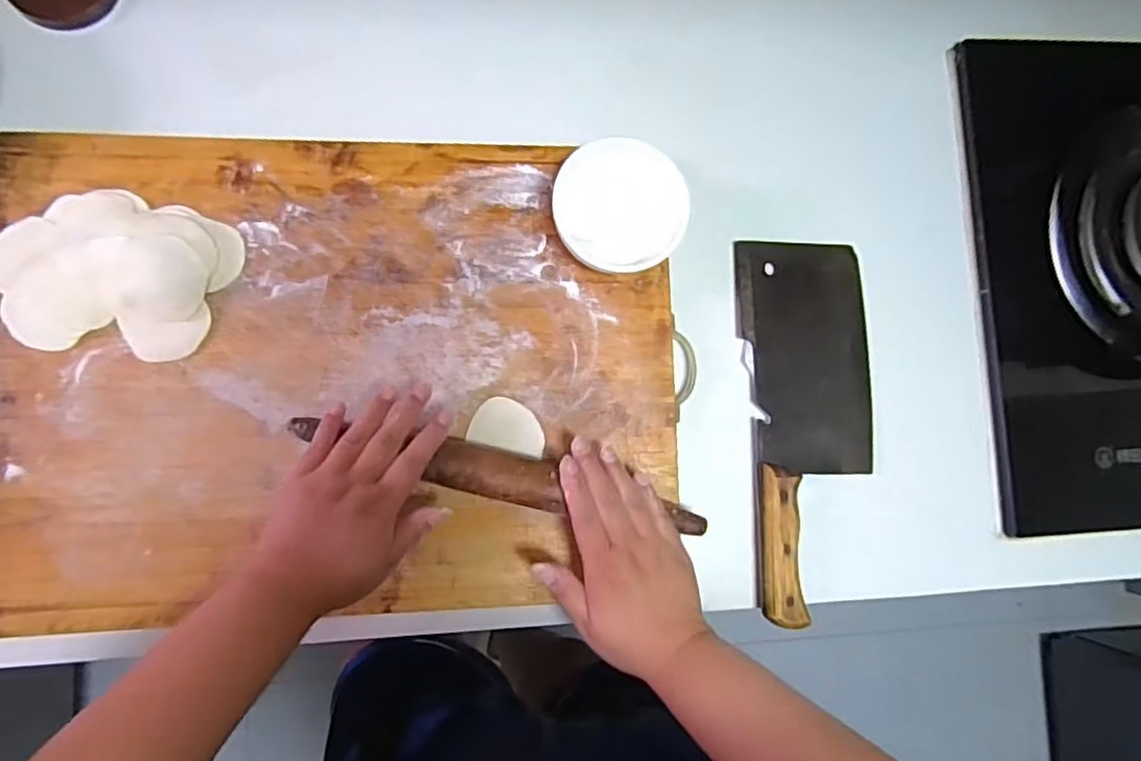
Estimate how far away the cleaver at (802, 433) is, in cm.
54.1
